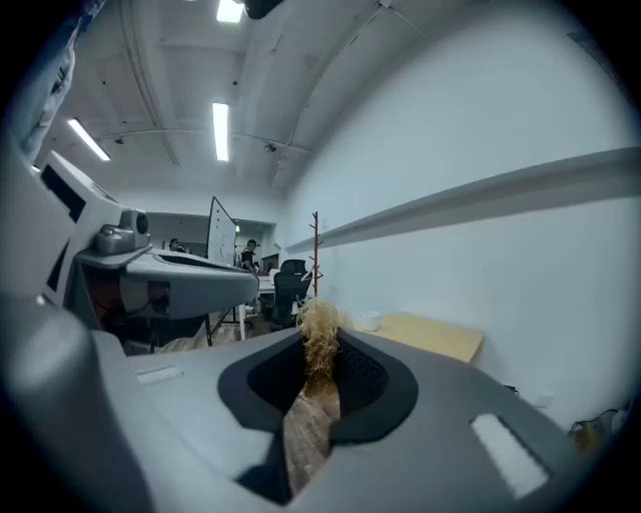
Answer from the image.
<question>Which would the camera see as farther away: the point at (306, 241) or the point at (260, 355)?</question>
<answer>The point at (306, 241).</answer>
<question>how far away is the point at (398, 149) from the camera in this shot</question>
<answer>About 0.89m.</answer>
<question>Range to the point at (244, 195)?</question>
<answer>About 3.29m.</answer>
<question>Depth reading at the point at (199, 239)?</question>
<answer>About 4.03m.</answer>
<question>In this image, is the point at (278, 188) over 9.2m away from the camera? (yes/no)</question>
<answer>No.</answer>
